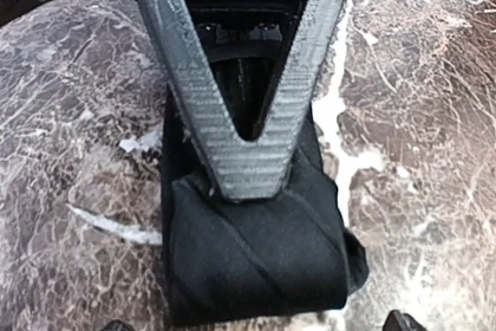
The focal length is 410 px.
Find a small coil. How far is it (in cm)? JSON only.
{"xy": [253, 248], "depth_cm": 9.1}
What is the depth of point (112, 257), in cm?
11.4
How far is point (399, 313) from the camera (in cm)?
8.6
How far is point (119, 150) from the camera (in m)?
0.141
